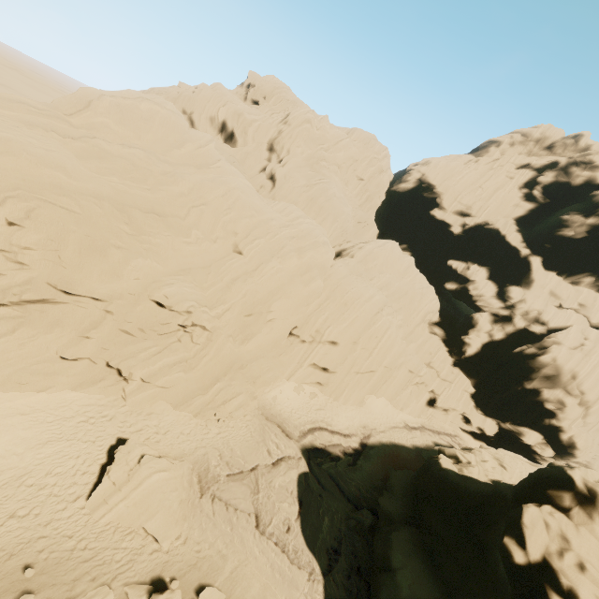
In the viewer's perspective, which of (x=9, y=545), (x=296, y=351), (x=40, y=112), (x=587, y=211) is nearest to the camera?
(x=9, y=545)

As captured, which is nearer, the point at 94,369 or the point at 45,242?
the point at 45,242

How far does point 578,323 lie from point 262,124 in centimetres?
4253

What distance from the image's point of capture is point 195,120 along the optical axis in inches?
1452

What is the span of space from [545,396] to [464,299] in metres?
13.1

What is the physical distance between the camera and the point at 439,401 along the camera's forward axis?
33.9 metres

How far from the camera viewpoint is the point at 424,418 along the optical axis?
3356cm

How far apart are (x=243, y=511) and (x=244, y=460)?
9.80 feet

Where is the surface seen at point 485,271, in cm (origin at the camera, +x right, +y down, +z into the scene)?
(2373, -353, 3825)

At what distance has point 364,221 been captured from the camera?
147ft

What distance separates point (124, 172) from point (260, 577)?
76.9ft

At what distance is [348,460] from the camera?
22859mm

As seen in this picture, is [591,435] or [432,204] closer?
[591,435]

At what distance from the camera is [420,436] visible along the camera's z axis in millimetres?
30141

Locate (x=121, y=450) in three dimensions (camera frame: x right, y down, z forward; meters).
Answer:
(-8.62, 7.31, 14.48)

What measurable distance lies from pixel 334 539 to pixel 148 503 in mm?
10241

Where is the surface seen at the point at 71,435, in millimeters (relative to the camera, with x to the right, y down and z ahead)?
(-11367, 6792, 14938)

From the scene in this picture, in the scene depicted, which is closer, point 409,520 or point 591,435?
point 409,520

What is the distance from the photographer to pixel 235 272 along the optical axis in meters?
22.4

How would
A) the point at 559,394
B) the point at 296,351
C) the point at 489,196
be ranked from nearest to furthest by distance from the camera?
the point at 296,351 → the point at 559,394 → the point at 489,196

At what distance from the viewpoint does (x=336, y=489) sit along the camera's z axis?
64.7 feet

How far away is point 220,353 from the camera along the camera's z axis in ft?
69.9

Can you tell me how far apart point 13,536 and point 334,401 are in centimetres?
2202
